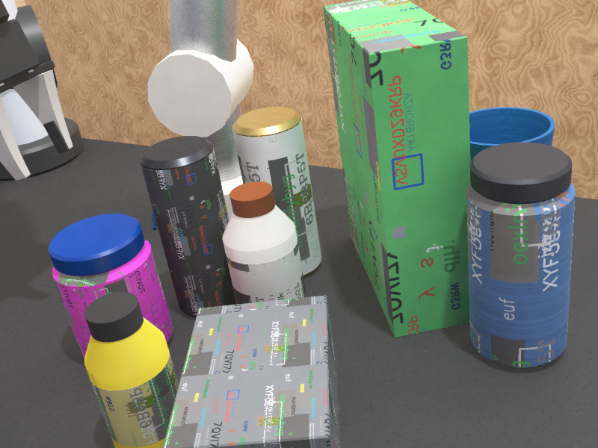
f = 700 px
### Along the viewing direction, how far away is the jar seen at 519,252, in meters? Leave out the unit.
0.397

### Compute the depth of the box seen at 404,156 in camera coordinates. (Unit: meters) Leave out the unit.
0.424

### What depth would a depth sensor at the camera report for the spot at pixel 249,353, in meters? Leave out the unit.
0.396

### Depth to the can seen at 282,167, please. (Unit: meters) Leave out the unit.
0.520

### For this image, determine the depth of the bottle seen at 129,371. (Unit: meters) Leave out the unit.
0.385

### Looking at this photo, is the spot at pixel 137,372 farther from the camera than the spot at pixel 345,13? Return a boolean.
False

